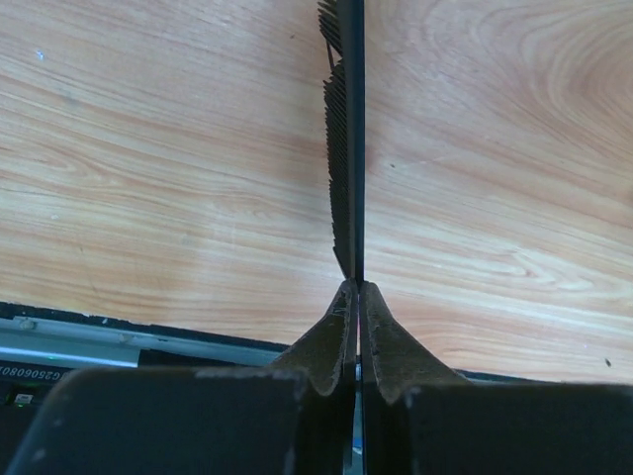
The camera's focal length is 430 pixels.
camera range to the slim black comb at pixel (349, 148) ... 14.1 cm.
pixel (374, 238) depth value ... 17.2 cm.
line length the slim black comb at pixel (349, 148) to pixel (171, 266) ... 9.3 cm.
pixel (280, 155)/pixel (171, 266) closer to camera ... Pixel (280, 155).
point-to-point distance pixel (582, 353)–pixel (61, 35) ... 27.2 cm.
